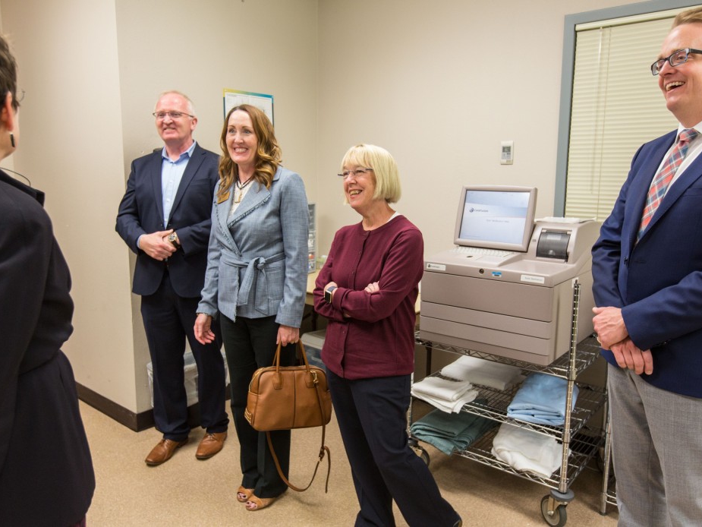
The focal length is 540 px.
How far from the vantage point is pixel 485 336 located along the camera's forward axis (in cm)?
210

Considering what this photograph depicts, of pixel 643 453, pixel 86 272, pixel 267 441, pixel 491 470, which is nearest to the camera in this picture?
pixel 643 453

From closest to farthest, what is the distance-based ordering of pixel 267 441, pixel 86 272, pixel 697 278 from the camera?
1. pixel 697 278
2. pixel 267 441
3. pixel 86 272

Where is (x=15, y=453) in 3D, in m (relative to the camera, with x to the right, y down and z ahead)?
(-0.58, 0.33, 0.92)

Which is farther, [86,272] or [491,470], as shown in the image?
[86,272]

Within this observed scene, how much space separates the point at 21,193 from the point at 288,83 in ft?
9.32

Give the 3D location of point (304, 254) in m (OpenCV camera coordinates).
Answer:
(-0.18, -0.03, 2.07)

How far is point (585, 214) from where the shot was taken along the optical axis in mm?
2637

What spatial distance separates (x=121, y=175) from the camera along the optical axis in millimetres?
2728

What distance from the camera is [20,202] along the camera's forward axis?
0.88m

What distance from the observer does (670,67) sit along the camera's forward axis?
1388 mm

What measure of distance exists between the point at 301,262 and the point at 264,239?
166mm

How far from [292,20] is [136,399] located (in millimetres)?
2518

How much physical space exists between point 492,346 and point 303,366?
731 millimetres

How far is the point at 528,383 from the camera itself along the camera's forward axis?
7.85ft

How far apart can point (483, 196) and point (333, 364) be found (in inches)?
39.7

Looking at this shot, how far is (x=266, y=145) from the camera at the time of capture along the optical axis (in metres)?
2.09

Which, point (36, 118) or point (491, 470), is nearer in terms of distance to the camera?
point (491, 470)

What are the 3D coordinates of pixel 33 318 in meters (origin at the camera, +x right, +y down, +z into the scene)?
(-0.53, 0.09, 0.89)

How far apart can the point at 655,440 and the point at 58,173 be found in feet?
10.3

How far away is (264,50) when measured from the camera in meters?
3.36

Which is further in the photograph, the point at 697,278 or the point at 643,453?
the point at 643,453

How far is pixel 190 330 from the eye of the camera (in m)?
2.59
